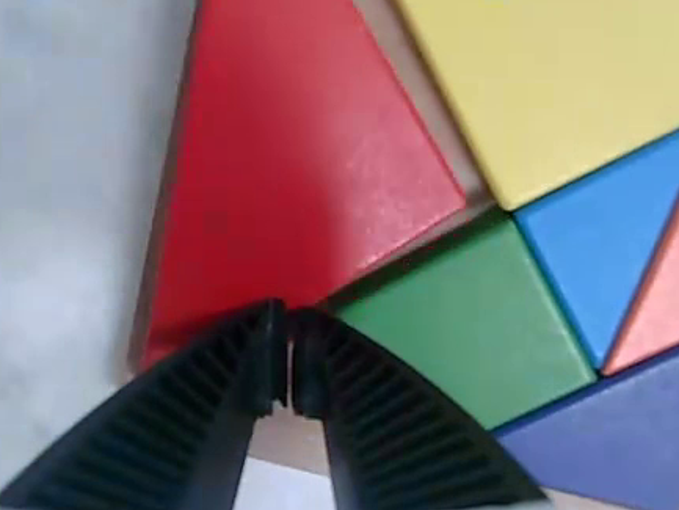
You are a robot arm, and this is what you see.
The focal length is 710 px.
Question: Give me the direct distance from point [656, 357] to the green square at [468, 320].
Answer: 3.4 cm

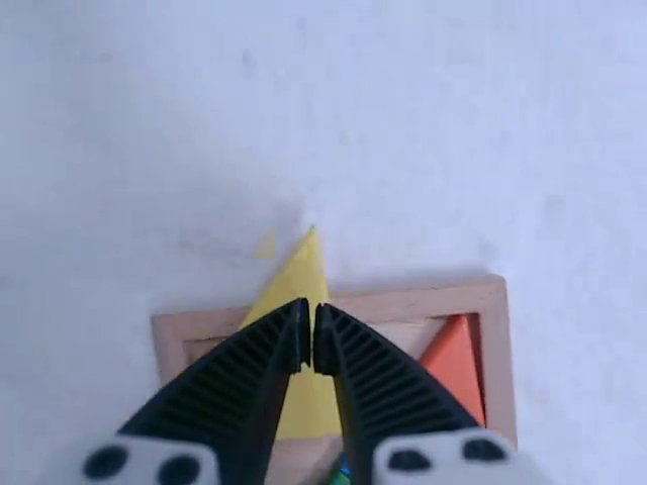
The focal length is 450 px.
Question: Give me the direct distance from point [371, 24] to the tray at [404, 300].
Answer: 8.9 cm

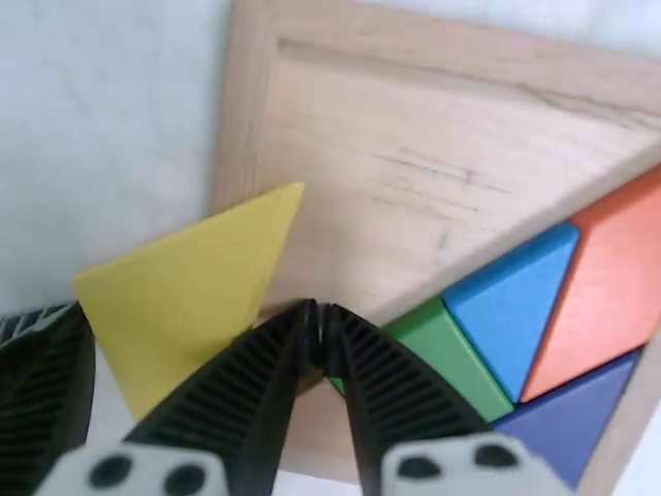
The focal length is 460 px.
Question: Give me the direct distance from the light blue triangle at [506, 300] to the square wooden tray at [245, 124].
Answer: 7.3 cm

